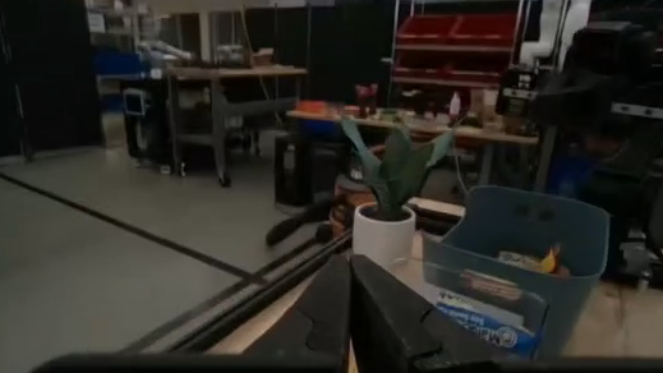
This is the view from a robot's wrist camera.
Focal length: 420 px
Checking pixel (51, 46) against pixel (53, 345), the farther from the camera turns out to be pixel (51, 46).
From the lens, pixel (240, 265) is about 2.29 meters away.
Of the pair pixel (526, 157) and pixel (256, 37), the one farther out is pixel (256, 37).
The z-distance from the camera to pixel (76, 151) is 4.38 meters.
